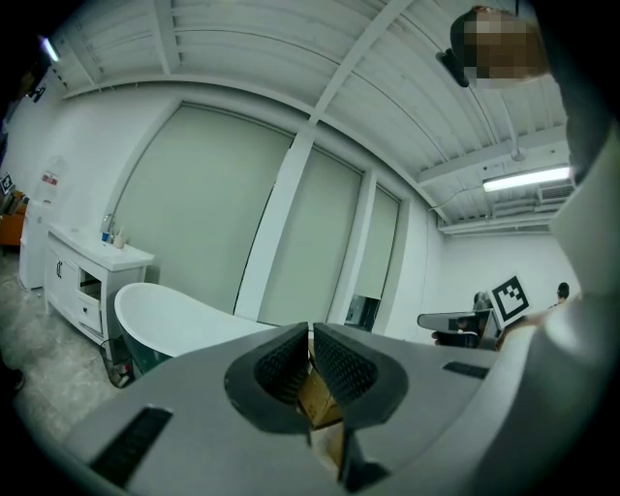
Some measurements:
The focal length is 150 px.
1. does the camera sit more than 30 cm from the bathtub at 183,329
Yes.
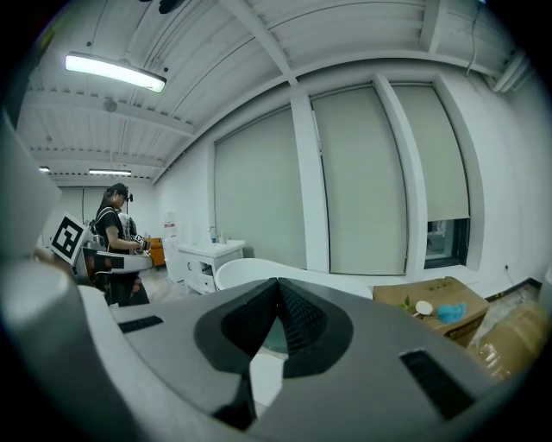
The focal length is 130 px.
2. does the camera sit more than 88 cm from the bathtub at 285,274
Yes.
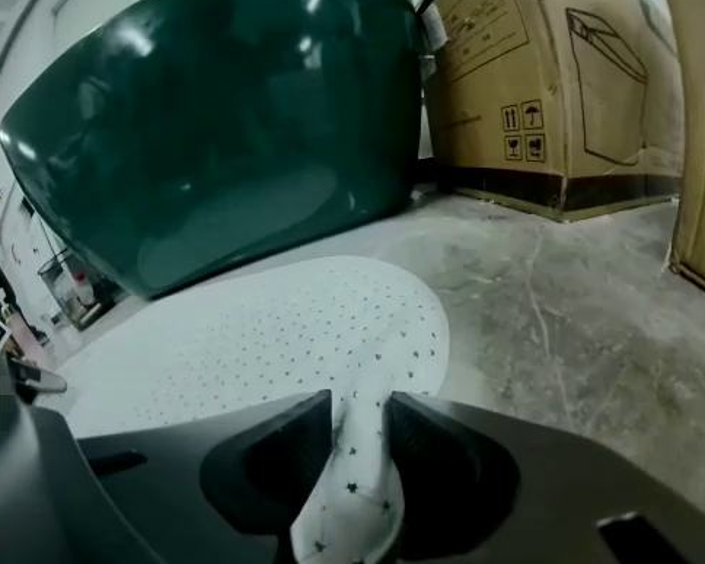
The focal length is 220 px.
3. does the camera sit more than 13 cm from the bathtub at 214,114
Yes.
